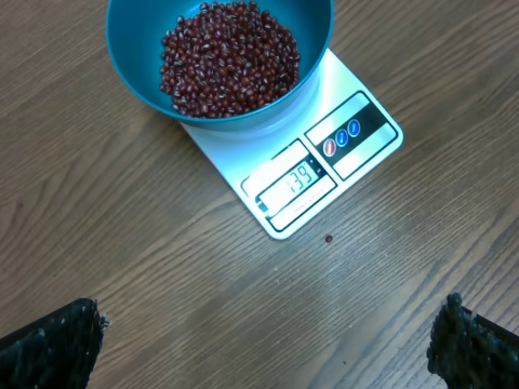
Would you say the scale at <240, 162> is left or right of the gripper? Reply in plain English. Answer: The scale at <240, 162> lies to the gripper's left.
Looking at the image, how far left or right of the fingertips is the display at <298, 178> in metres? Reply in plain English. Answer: The TCP must translate sideways to align with the display at <298, 178>, by 0.023 meters right.
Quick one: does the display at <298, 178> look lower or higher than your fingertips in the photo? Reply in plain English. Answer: The display at <298, 178> is higher in the photo.
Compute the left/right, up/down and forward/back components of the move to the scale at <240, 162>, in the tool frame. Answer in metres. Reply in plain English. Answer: Measured from the fingertips in the tool frame, the scale at <240, 162> lies 0.028 meters left, 0.038 meters down and 0.221 meters forward.
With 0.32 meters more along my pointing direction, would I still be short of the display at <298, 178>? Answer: No.
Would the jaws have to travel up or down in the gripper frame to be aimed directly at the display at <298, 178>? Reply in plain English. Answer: In the end effector's frame, pointing straight at the display at <298, 178> requires the gripper to move down.
